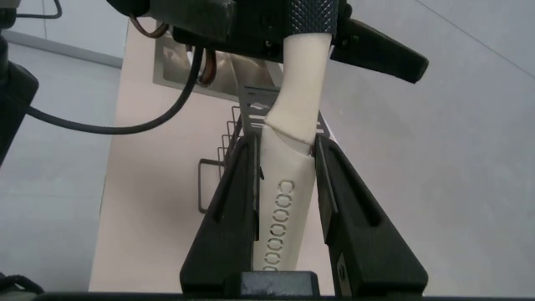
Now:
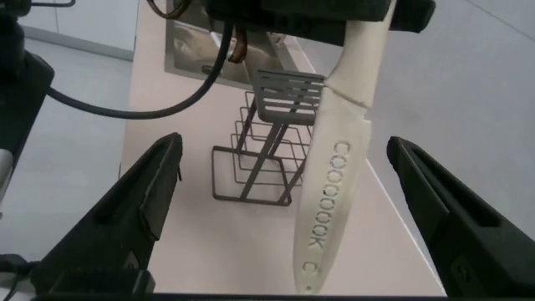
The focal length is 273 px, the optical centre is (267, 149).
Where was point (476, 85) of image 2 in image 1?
[457, 102]
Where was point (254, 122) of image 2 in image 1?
[240, 136]
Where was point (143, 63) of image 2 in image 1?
[131, 75]
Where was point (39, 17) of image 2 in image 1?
[27, 23]
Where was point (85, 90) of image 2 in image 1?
[73, 98]
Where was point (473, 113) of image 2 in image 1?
[454, 128]
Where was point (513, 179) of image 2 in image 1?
[492, 194]
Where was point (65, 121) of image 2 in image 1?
[52, 129]
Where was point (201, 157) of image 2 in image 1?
[187, 170]
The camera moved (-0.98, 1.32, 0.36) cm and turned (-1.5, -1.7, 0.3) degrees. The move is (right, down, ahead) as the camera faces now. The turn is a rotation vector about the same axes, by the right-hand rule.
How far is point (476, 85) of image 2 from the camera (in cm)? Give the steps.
In image 1: (457, 102)
Lens distortion: small
With the camera's turn undone = (457, 102) rotated by (1.5, 1.7, -0.3) degrees = (470, 92)
Disparity in y = 92 − 85 = 7 px, too small to triangulate
Depth ≈ 51.9 cm
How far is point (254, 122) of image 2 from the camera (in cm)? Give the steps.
In image 1: (240, 136)
Lens distortion: small
With the camera's turn undone = (240, 136) rotated by (1.5, 1.7, -0.3) degrees = (248, 129)
Disparity in y = 129 − 122 = 7 px, too small to triangulate
Depth ≈ 68.1 cm
